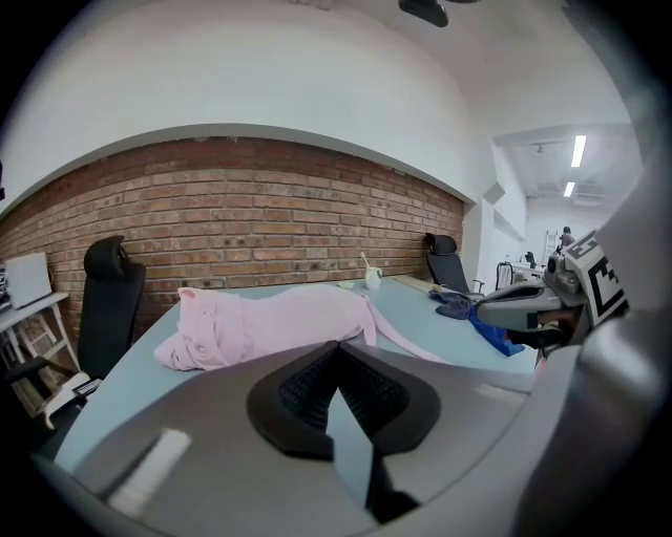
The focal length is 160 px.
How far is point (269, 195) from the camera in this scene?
2.106ft

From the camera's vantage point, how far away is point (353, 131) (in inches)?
23.59

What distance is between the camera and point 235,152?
540 mm

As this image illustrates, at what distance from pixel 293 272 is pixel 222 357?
55.6 cm

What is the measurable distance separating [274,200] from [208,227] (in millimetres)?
312

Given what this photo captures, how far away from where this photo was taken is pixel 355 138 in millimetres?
611

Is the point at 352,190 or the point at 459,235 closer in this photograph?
the point at 352,190

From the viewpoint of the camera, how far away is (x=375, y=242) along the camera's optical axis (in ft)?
2.994

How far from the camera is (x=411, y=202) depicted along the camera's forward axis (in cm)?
98.5

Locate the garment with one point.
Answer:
[282, 314]

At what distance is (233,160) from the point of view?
546 millimetres

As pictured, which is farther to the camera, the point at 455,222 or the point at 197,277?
the point at 455,222

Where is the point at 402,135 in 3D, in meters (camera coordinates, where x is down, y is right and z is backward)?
(-0.749, 0.383, -0.711)

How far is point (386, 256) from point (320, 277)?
1.461 feet

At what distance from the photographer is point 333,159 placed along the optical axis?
725 mm

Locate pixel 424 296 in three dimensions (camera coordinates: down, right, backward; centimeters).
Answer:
(12.9, 38.9, -63.1)

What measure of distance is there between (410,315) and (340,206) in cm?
60.7

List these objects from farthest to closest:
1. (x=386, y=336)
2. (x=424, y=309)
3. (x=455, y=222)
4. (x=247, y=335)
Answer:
1. (x=455, y=222)
2. (x=424, y=309)
3. (x=386, y=336)
4. (x=247, y=335)
